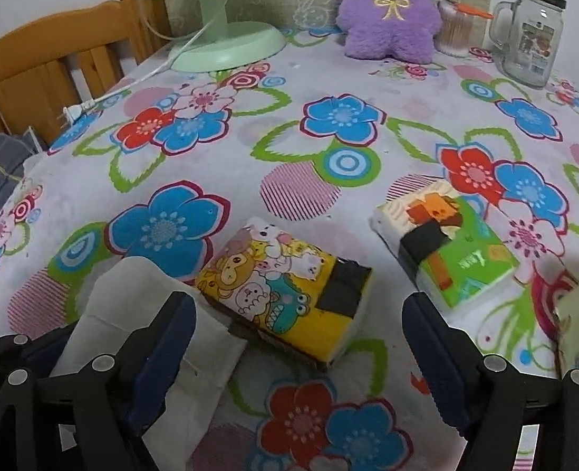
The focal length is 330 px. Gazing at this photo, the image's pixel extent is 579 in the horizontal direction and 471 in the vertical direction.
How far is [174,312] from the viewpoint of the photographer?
0.10 meters

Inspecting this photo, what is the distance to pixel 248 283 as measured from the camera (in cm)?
14.8

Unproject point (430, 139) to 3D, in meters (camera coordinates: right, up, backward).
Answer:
(0.118, 0.079, -0.245)

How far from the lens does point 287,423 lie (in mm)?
129

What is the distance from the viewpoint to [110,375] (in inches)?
2.73

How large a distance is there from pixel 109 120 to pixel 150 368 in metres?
0.32

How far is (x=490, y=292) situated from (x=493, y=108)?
0.795 ft

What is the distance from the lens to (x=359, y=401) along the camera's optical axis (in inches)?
5.22

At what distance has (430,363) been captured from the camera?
0.09 metres

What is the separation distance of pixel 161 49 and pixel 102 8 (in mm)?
167

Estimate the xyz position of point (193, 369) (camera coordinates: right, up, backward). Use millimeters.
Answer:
(-42, -59, -129)

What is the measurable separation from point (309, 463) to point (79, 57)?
0.76 metres

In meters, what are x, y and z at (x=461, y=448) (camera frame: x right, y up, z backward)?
(0.077, -0.100, -0.110)

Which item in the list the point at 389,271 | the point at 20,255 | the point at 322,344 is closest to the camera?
the point at 322,344

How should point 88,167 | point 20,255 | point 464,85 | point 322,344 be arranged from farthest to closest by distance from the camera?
point 464,85
point 88,167
point 20,255
point 322,344

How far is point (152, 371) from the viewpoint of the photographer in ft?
0.26

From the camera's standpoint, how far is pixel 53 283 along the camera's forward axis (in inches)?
7.00

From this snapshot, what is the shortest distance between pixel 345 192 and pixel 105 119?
0.28m

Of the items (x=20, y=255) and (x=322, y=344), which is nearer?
(x=322, y=344)

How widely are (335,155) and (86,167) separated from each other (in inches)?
8.91

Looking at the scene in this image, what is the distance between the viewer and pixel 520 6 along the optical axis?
0.847ft

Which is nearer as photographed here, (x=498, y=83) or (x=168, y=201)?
(x=168, y=201)

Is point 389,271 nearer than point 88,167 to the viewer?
Yes
